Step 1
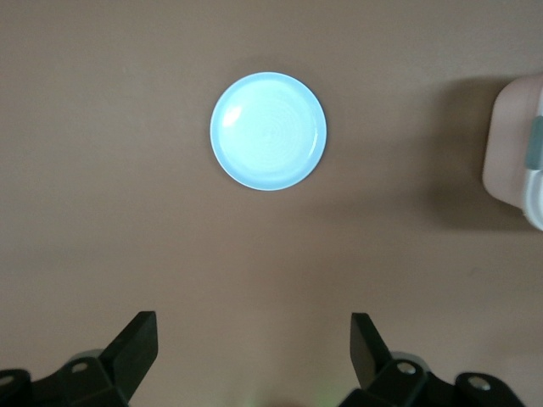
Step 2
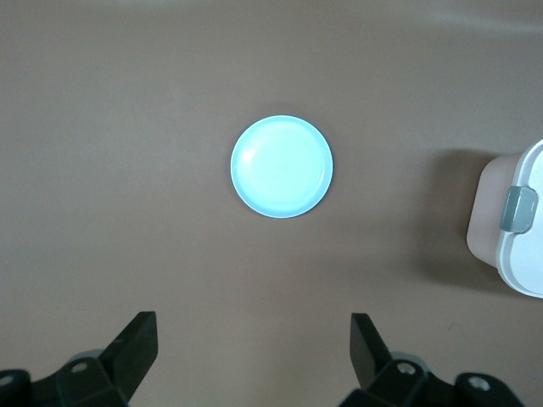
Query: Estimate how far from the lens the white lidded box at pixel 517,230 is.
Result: 18.0 inches
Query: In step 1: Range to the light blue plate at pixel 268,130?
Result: 21.1 inches
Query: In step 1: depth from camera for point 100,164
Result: 22.0 inches
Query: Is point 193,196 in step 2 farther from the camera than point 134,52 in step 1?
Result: yep
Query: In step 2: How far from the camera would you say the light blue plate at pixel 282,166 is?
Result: 24.0 inches
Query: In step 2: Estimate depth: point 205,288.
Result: 25.3 inches
